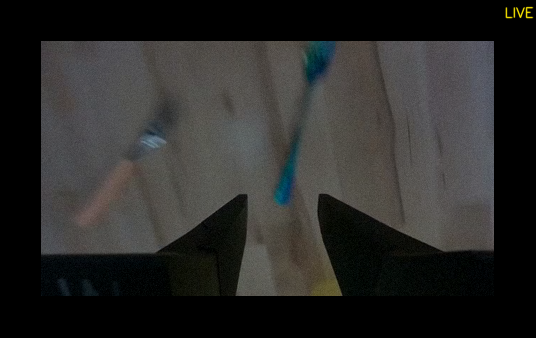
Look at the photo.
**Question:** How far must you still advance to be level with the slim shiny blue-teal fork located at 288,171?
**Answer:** In the pointing direction, the distance still to close between the jaws and the slim shiny blue-teal fork located at 288,171 is 127 millimeters.

